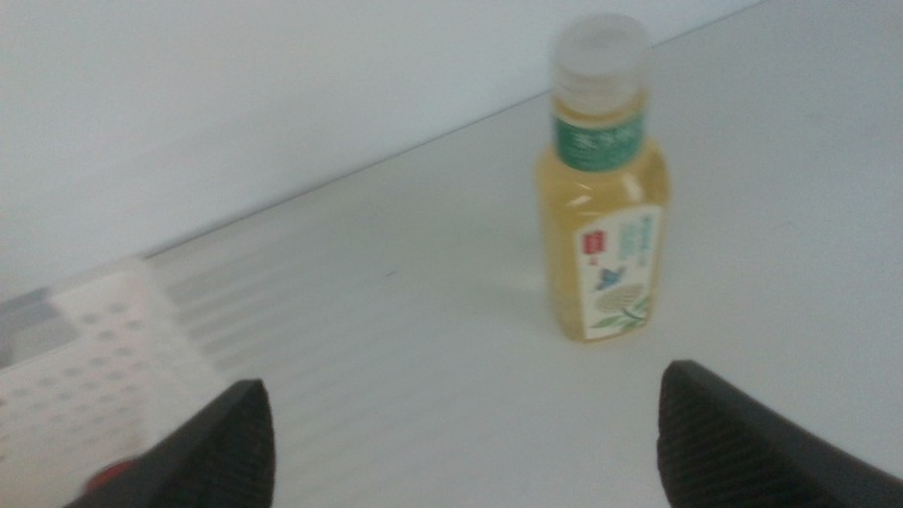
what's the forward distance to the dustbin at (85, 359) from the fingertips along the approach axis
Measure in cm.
22.5
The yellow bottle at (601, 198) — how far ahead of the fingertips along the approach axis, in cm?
18.4
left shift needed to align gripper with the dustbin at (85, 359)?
yes
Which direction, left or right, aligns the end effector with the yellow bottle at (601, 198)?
right
